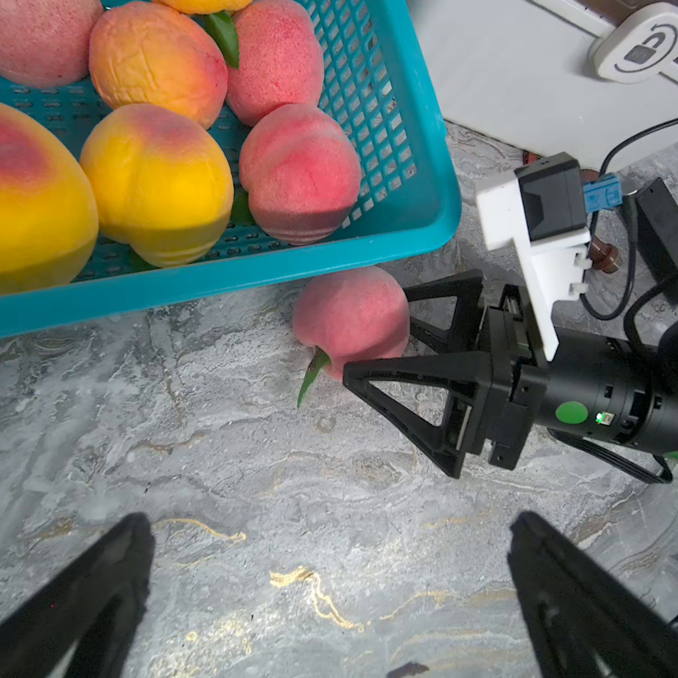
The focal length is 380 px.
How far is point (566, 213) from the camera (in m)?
0.183
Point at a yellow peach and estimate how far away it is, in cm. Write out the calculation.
Position in the image: (156, 168)
Edges: (120, 242), (193, 122)
Size in the image = sqrt((193 - 120)^2 + (242 - 122)^2) = 140 px
Real size: about 7.2 cm
Depth = focal length * real size / size in the image = 380 * 7.2 / 140 = 19.5 cm
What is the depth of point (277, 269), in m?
0.170
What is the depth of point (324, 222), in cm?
24.1
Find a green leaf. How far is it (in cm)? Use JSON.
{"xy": [220, 29], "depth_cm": 23.1}
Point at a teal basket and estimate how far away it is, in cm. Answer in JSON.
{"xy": [386, 107], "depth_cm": 24.3}
